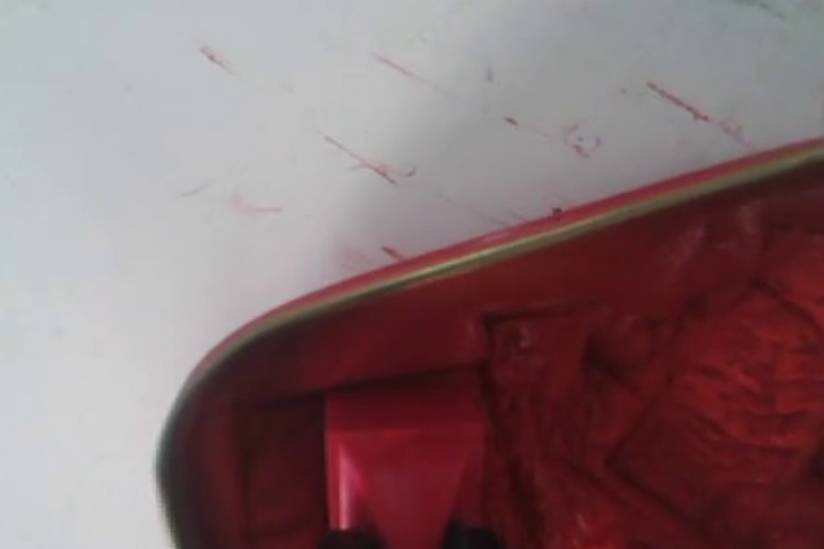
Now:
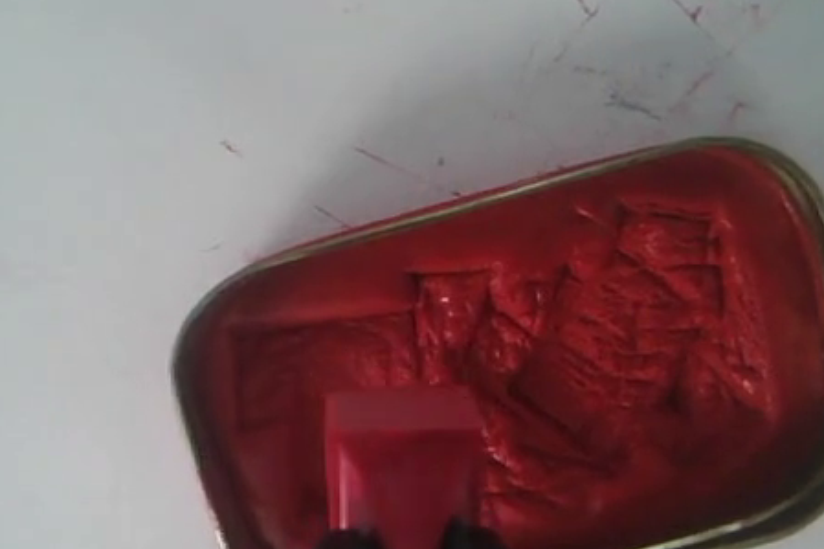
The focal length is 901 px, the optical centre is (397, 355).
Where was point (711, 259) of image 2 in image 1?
out of view
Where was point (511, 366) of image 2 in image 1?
[611, 434]
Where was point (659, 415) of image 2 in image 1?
[805, 493]
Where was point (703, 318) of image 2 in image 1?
out of view
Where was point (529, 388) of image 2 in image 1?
[636, 463]
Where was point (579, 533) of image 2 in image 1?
out of view
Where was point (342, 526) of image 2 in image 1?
on the gripper
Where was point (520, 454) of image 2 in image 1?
out of view
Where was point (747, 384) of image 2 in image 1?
out of view
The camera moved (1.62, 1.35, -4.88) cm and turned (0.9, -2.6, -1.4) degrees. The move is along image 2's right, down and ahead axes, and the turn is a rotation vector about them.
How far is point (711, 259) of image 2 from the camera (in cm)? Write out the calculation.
Same point in image 1: out of view, so can't triangulate
Depth by eye ≈ 18.6 cm
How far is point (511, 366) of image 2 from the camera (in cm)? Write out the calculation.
Same point in image 1: (611, 434)
Lens distortion: small
Corrected for the turn = (611, 434) rotated by (-0.9, 2.6, 1.4) degrees = (653, 455)
Parallax in x = 653 - 511 = 142 px
Pixels from centre = 653 - 397 = 256 px
Depth = (focal length × move right - pixels from centre × move ahead) / parallax = (901 × 1.62 - 256 × (-4.88)) / 142 = (1459.62 - (-1249.28)) / 142 = 2708.9 / 142 = 19.1 cm
